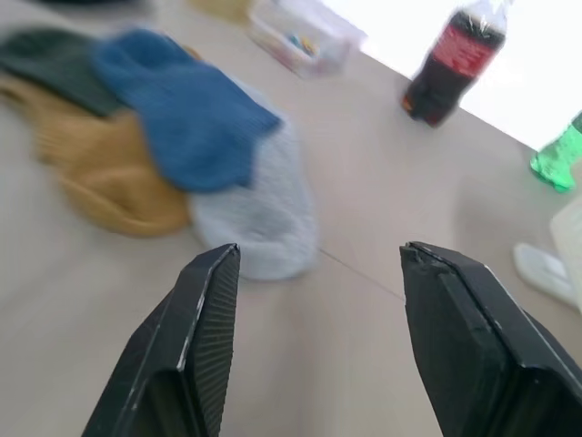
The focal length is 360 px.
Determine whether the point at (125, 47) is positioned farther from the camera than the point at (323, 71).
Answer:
No.
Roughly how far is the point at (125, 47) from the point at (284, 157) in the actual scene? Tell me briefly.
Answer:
About 139 mm apart.
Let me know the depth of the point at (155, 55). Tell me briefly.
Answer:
I'd estimate 263 mm.
